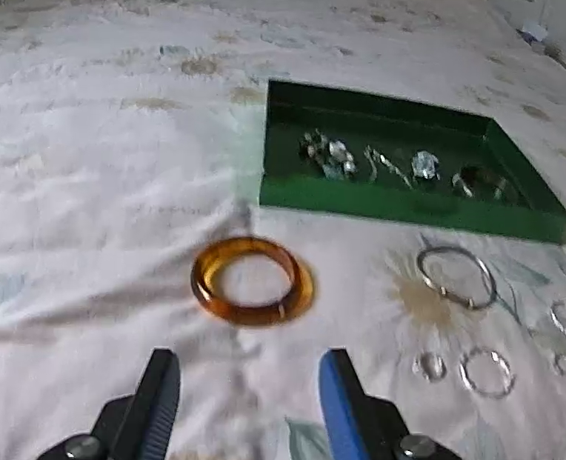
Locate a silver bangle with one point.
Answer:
(457, 275)

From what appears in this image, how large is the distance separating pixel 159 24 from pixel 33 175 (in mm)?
580

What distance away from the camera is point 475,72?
832 millimetres

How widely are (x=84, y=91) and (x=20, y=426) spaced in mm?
442

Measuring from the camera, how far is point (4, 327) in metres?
0.239

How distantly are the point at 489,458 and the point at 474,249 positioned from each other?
0.635 feet

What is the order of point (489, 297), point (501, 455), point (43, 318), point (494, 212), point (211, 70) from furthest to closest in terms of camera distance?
point (211, 70)
point (494, 212)
point (489, 297)
point (43, 318)
point (501, 455)

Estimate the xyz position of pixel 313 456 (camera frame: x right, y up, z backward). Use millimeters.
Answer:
(17, -116, -214)

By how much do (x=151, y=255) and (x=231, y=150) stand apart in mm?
161

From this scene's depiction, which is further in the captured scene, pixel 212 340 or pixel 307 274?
pixel 307 274

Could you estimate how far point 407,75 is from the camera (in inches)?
28.36

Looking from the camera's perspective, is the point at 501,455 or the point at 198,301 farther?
the point at 198,301

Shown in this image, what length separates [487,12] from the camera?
1.420 m

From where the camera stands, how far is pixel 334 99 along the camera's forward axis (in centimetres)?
53.6

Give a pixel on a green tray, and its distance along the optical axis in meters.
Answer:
[413, 209], 0.370 meters

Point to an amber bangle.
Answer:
(253, 285)

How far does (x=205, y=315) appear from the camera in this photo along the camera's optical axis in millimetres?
276

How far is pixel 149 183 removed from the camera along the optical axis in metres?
0.374

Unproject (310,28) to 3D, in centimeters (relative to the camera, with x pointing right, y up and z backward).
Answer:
(6.4, 43.1, -90.9)

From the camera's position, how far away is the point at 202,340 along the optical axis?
262 millimetres
